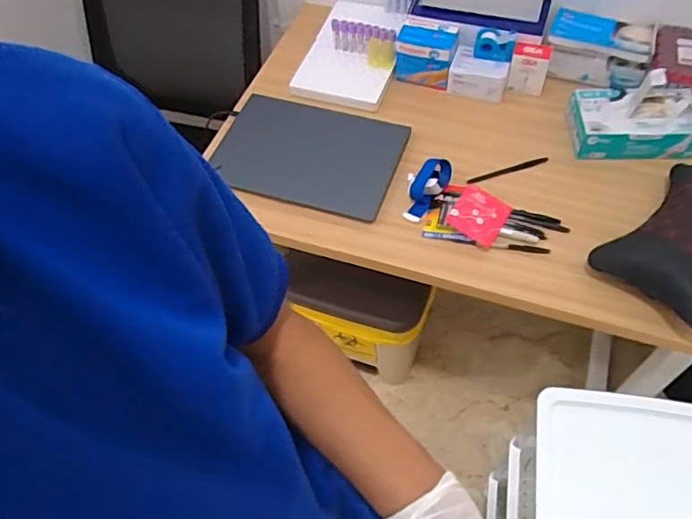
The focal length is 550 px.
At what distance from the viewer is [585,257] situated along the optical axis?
79.5cm

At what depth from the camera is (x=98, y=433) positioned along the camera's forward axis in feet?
0.684

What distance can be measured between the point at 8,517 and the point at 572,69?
3.424 feet

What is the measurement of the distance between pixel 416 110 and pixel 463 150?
13.2 centimetres

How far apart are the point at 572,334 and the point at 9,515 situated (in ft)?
4.750

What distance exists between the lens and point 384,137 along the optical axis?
968 mm

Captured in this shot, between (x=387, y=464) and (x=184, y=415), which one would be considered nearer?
(x=184, y=415)

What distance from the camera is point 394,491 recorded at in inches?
15.68

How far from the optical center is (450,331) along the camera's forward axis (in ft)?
5.006

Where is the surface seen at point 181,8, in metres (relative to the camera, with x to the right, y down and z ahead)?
(-0.351, -0.539, 1.217)

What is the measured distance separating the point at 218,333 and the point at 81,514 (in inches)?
3.57

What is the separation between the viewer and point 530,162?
0.907 meters

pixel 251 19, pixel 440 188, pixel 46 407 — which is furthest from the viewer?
pixel 251 19

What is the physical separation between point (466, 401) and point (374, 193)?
695 mm

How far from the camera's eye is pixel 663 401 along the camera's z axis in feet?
2.429

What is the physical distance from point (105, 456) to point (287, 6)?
1.193 metres

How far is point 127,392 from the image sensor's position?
219 millimetres

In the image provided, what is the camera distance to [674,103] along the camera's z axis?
34.25 inches

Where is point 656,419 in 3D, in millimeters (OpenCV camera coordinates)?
(428, 221, 734)

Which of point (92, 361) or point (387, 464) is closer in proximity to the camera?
point (92, 361)

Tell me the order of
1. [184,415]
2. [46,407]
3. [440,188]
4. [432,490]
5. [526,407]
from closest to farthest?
[46,407] < [184,415] < [432,490] < [440,188] < [526,407]

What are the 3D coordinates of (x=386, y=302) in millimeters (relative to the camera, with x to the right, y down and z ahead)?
(83, 86, 1099)

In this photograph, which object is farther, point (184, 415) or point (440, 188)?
point (440, 188)
